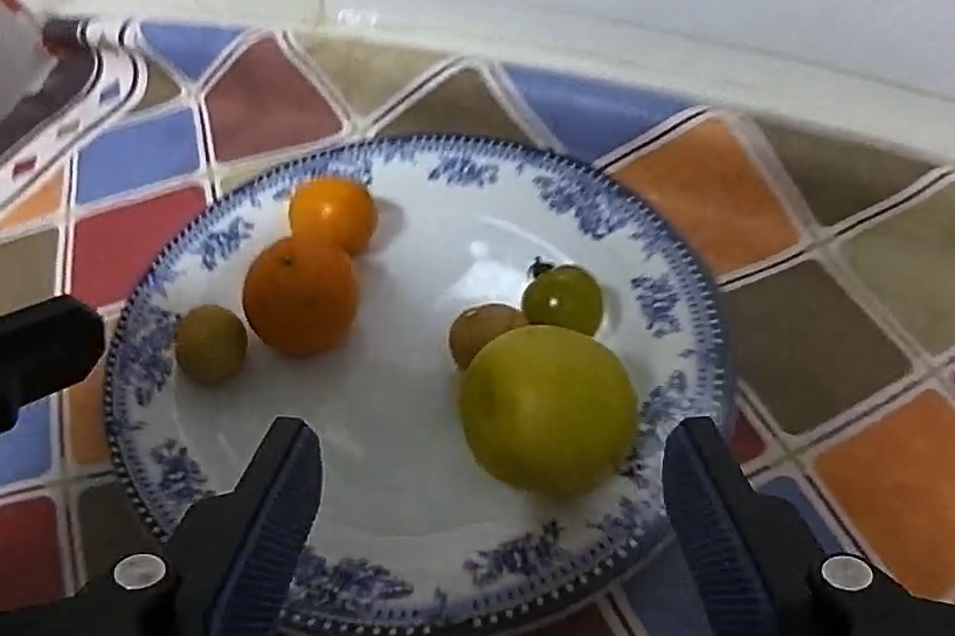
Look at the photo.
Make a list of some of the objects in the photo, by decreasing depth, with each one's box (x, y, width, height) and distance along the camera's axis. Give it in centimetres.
- orange fruit: [289, 177, 89, 78]; 27.2 cm
- green cherry tomato: [521, 265, 83, 72]; 24.1 cm
- small brown fruit: [448, 304, 80, 67]; 23.2 cm
- orange fruit: [242, 236, 117, 121]; 23.2 cm
- small brown fruit: [173, 305, 75, 81]; 22.8 cm
- green apple: [459, 324, 179, 174]; 18.5 cm

